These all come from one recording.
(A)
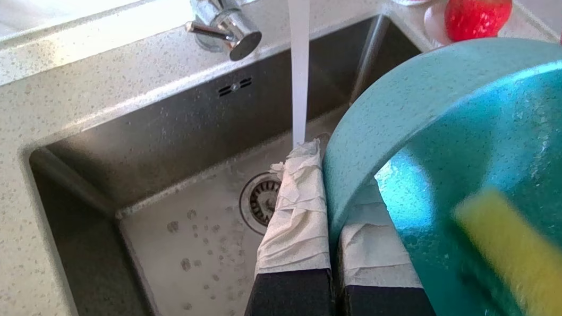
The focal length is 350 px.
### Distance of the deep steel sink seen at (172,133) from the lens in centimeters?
Looks like 48.3 centimeters.

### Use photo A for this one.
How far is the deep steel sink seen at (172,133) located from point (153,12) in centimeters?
Roughly 15.5 centimeters in a straight line.

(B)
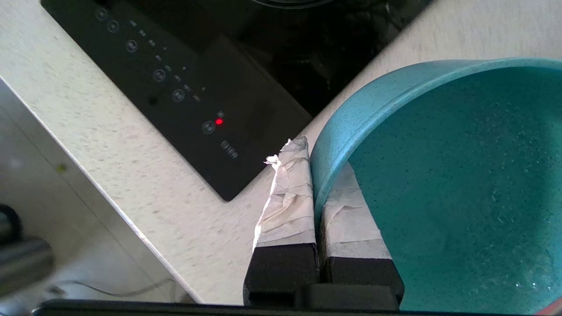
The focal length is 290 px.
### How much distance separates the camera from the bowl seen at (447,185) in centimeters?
17.3 centimeters.

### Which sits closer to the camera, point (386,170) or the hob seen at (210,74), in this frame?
Point (386,170) is closer.

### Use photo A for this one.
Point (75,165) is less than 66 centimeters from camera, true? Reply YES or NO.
YES

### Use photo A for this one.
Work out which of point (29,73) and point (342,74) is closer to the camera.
Point (29,73) is in front.

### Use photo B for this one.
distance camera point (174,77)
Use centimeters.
Approximately 30.2 centimeters.

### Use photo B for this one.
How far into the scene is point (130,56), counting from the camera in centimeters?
I'd estimate 30.5 centimeters.

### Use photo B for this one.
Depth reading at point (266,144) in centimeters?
It's roughly 29.3 centimeters from the lens.

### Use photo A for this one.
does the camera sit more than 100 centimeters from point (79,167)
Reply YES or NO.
NO

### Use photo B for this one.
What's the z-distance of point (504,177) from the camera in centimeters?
Close to 16.1 centimeters.

